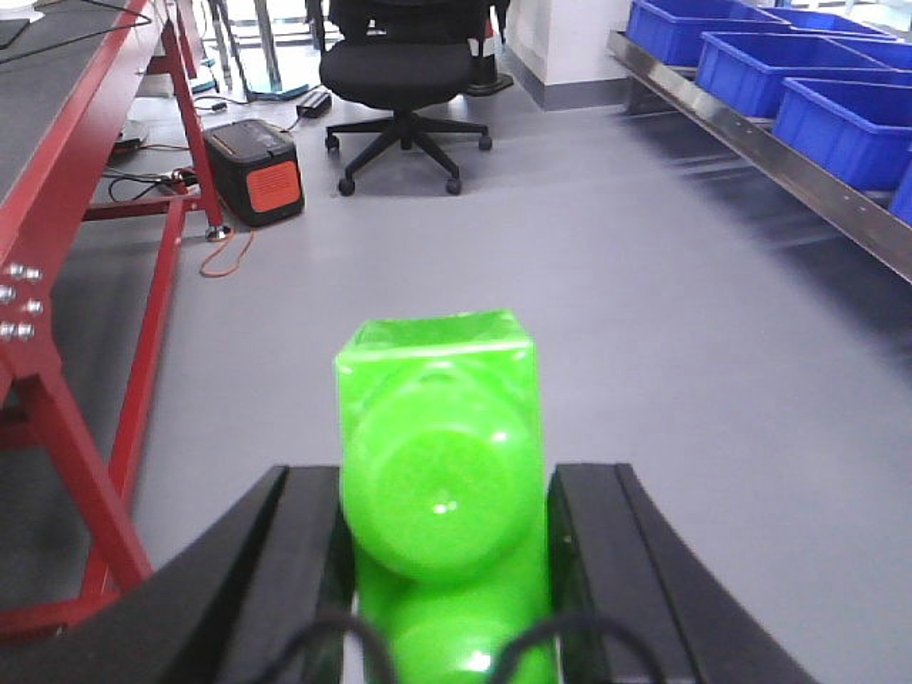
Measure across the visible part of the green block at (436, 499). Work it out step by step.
Actual size ≈ 2.8 cm
Opposite edges: (341, 506), (546, 492)
Apparent size = √((546 - 341)² + (506 - 492)²) = 205 px
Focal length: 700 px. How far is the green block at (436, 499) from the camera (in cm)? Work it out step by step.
Distance from the camera = focal length · actual size / apparent size = 700 · 2.8 / 205 = 9.6 cm
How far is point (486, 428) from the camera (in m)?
0.092
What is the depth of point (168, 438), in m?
1.591
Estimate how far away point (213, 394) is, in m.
1.701
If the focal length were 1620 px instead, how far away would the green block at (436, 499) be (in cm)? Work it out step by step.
Distance from the camera = focal length · actual size / apparent size = 1620 · 2.8 / 205 = 22.1 cm
